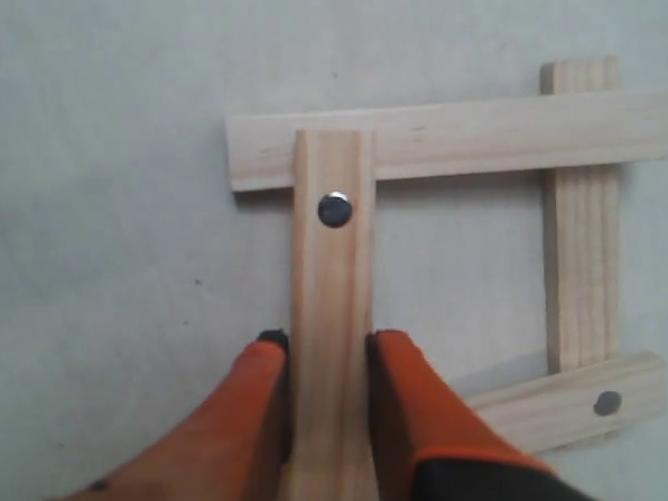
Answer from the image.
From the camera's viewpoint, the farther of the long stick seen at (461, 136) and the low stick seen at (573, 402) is the low stick.
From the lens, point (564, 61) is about 136 millimeters away.
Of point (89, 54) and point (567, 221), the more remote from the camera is point (567, 221).
